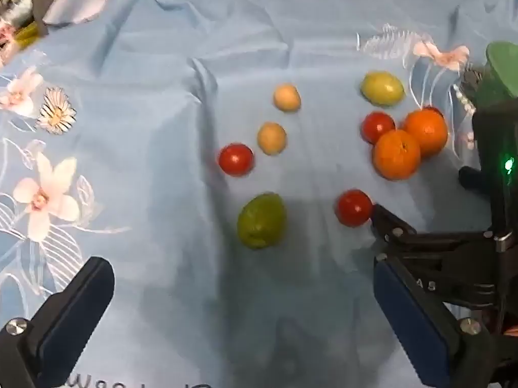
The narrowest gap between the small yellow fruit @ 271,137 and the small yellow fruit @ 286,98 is 3 cm.
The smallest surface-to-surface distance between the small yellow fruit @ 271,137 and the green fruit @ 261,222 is 5 cm.
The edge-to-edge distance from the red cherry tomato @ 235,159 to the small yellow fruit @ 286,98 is 6 cm.
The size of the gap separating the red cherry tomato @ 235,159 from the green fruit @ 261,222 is 3 cm.
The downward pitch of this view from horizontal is 57 deg.
